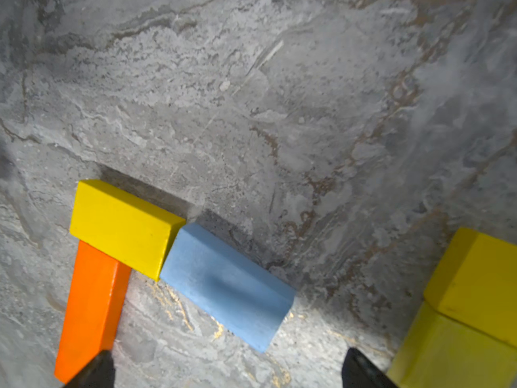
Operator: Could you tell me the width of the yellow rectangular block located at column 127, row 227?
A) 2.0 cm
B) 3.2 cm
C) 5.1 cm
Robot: B) 3.2 cm
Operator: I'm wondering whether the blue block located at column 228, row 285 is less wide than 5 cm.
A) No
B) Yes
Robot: B) Yes
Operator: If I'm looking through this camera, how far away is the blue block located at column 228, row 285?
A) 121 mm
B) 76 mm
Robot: A) 121 mm
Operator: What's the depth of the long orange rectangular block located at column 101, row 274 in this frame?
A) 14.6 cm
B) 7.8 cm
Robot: A) 14.6 cm
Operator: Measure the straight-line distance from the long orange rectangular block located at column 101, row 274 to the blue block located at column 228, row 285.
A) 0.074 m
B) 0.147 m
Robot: A) 0.074 m
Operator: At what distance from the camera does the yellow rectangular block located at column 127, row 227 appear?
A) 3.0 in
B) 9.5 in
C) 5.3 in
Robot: C) 5.3 in
